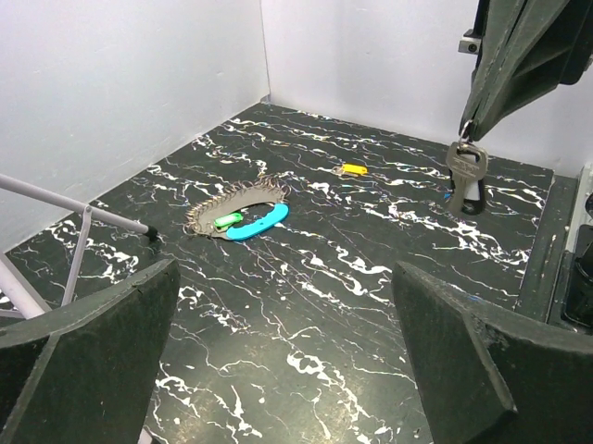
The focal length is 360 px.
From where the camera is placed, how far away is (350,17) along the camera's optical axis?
759 millimetres

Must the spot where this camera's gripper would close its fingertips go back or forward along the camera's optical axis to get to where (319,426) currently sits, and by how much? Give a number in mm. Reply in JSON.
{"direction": "forward", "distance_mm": 216}

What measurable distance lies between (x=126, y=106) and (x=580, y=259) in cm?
78.9

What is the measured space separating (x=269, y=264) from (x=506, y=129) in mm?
542

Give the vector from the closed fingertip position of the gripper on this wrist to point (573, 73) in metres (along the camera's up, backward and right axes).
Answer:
(0.111, -0.070, 0.176)

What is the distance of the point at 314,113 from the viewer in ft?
3.034

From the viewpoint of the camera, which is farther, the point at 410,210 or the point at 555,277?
the point at 410,210

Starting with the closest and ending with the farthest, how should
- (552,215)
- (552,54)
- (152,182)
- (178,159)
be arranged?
(552,54)
(552,215)
(152,182)
(178,159)

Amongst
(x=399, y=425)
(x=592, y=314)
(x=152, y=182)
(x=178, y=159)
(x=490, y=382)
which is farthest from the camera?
(x=178, y=159)

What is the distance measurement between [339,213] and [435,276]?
186 mm

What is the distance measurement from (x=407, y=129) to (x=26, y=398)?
84.9cm

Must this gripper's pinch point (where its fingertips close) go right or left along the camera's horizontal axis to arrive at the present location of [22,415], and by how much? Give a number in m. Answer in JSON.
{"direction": "left", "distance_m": 0.046}

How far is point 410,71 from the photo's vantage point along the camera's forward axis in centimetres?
74.8

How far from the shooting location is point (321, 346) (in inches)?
16.99

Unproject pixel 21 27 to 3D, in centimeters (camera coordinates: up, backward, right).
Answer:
(28.8, -52.2, -39.0)

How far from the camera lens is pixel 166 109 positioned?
768mm

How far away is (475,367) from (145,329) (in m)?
0.094

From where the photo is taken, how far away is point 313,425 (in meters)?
0.366

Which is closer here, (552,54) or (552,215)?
(552,54)

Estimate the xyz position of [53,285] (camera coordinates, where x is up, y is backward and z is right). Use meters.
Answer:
(-0.090, -0.535, -0.352)

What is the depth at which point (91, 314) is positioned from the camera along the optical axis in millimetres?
86

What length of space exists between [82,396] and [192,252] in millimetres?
497

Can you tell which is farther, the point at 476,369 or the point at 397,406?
the point at 397,406

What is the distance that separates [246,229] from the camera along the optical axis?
1.938 feet

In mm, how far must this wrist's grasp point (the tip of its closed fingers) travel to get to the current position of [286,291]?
356

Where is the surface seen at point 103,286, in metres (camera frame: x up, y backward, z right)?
(-0.089, -0.526, -0.272)

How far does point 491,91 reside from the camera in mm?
196
